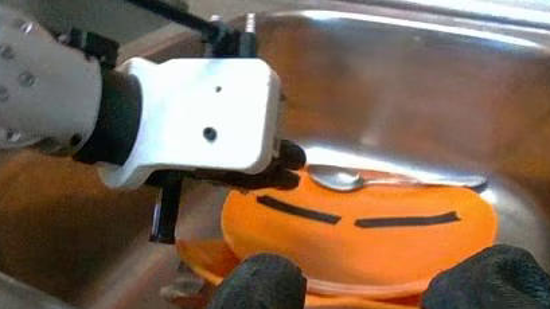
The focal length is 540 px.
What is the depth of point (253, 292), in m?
0.087
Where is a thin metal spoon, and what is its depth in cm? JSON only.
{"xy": [342, 179], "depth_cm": 51.0}
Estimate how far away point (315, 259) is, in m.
0.416
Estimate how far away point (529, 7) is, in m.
0.463
